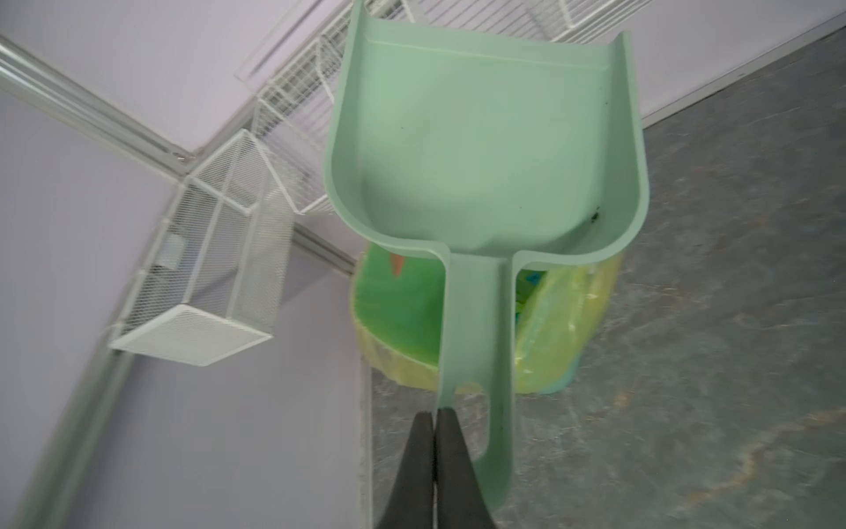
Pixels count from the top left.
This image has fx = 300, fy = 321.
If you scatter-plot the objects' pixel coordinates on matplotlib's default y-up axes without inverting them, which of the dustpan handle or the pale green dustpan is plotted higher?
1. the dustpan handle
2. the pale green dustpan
1.
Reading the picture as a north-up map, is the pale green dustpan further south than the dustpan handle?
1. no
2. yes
1.
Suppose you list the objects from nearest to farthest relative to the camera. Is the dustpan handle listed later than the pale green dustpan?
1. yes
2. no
2.
